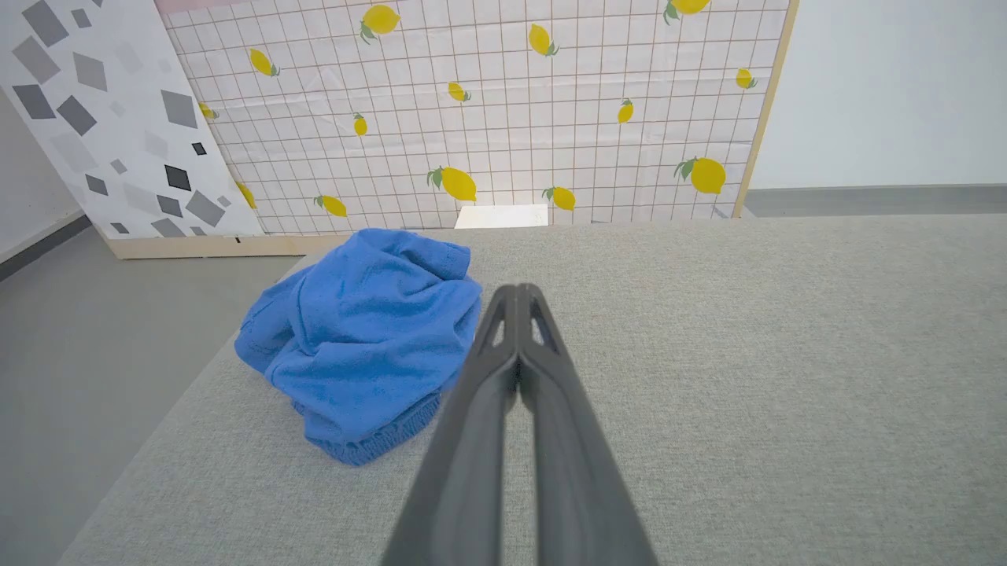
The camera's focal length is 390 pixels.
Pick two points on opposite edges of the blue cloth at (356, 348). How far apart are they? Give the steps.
Real size ≈ 16.1 cm
Endpoints: (293, 401), (470, 255)
Apparent size = √((470 − 293)² + (401 − 255)²) = 229 px
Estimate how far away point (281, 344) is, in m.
0.268
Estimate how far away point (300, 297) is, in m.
0.248
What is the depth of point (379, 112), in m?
0.865
